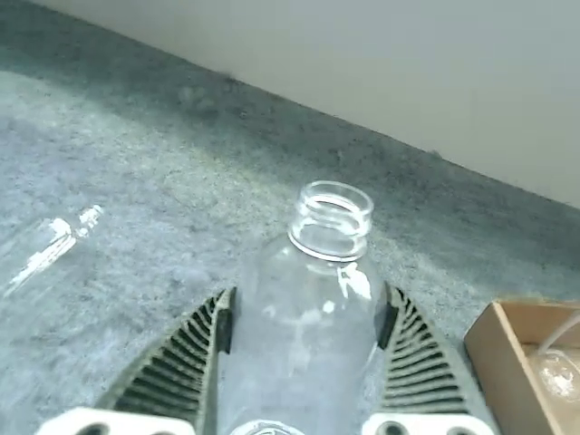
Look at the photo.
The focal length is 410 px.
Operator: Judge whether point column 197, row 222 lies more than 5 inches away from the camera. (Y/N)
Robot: Y.
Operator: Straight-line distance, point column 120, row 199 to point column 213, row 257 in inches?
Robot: 3.3 inches.
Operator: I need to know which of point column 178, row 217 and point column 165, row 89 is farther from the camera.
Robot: Point column 165, row 89.
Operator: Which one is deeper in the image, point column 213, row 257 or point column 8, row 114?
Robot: Point column 8, row 114.
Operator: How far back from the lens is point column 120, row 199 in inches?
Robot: 11.7 inches.
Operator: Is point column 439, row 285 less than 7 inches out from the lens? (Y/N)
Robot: N.
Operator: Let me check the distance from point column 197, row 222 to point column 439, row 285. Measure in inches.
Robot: 7.2 inches.
